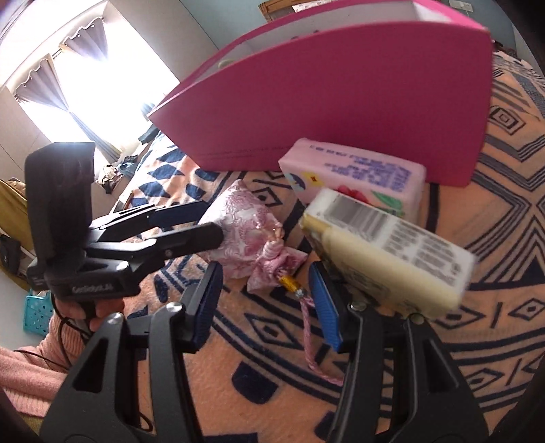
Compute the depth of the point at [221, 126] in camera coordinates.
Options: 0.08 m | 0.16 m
0.16 m
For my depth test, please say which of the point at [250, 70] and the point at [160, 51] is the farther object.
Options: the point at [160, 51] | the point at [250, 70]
the point at [160, 51]
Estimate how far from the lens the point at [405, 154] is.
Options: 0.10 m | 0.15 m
0.10 m
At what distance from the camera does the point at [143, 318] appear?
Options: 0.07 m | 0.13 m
0.07 m
